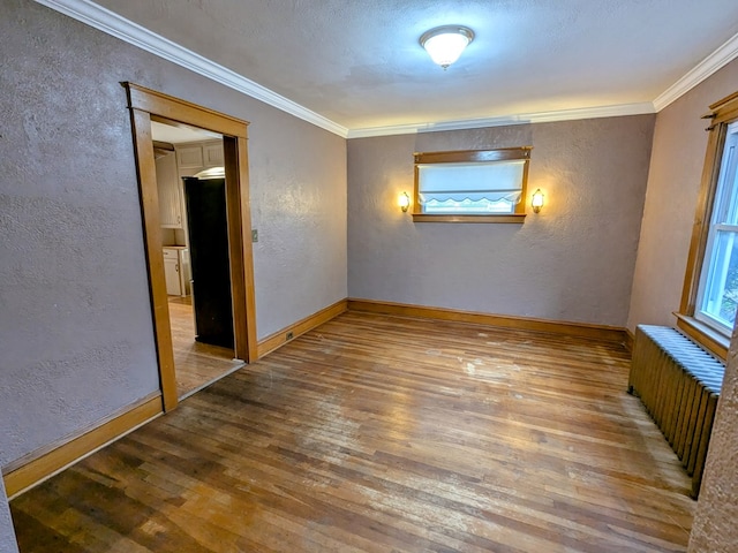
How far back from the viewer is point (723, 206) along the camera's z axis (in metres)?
2.55

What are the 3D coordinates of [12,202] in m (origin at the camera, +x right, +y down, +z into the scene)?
(-1.81, -0.38, 1.78)

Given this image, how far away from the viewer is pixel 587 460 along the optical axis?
2148 millimetres

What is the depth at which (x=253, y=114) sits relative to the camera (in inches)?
128

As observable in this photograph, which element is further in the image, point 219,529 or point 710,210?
point 710,210

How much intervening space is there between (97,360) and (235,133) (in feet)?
6.73

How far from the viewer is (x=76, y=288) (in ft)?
6.80

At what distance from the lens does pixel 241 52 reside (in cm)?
254

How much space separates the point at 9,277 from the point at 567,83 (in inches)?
167

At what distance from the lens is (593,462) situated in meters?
2.13

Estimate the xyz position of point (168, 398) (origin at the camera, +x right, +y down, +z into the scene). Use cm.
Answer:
(-153, 93, 267)

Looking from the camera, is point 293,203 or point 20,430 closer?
point 20,430

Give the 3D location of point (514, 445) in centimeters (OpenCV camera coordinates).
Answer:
(96, 111, 229)

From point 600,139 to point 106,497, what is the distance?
5239 millimetres

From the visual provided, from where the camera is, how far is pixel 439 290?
491 centimetres

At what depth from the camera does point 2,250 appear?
1.76m

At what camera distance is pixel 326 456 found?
2191 millimetres

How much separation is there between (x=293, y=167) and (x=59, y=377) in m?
2.75

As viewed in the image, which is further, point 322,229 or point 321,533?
point 322,229

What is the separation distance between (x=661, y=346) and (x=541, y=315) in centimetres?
199

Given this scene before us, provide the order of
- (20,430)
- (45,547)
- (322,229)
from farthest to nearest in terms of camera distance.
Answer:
(322,229) → (20,430) → (45,547)

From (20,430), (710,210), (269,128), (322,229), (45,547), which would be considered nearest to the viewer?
(45,547)

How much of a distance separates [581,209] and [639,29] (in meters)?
2.21
